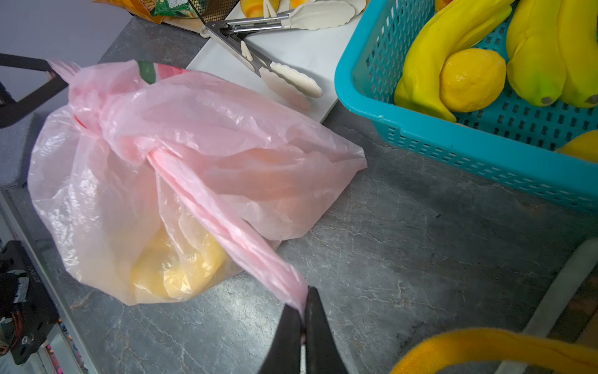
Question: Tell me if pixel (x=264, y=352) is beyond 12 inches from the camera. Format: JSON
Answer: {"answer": false}

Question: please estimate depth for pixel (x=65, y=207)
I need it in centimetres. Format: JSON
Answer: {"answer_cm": 12.5}

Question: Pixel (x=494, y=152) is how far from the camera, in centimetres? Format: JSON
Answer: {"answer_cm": 12.1}

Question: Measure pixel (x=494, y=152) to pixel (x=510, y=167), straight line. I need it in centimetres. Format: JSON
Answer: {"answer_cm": 1.1}

